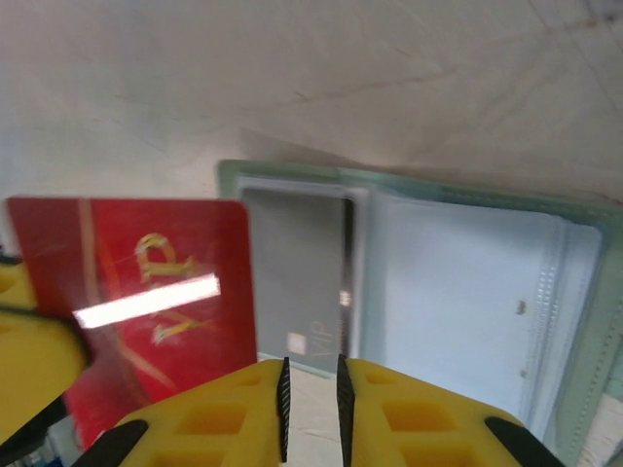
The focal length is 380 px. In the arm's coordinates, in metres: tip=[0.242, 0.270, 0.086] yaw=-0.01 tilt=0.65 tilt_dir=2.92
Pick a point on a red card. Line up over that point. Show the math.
Red card: at (146, 310)
Spot straight below the gripper: (416, 282)
Error right in the picture ≈ -0.035 m
Error up in the picture ≈ 0.016 m (as if seen from straight overhead; perspective puts the point's pixel below the landing spot)
Picture right, in the arm's axes = (cos(yaw), sin(yaw)) = (cos(-0.01), sin(-0.01)) = (1.000, -0.010)
Picture up, in the arm's axes = (-sin(yaw), cos(yaw)) = (0.010, 1.000)
Move = error right × picture right + error up × picture up = -0.035 × (1.000, -0.010) + 0.016 × (0.010, 1.000) = (-0.035, 0.016) m
Target = tip + move = (0.242, 0.270) + (-0.035, 0.016) = (0.207, 0.286) m
Length of the move = √((-0.035)² + 0.016²) = 0.038 m
Lined up to begin with (within 0.02 m)? 0.038 ≥ 0.02, so no
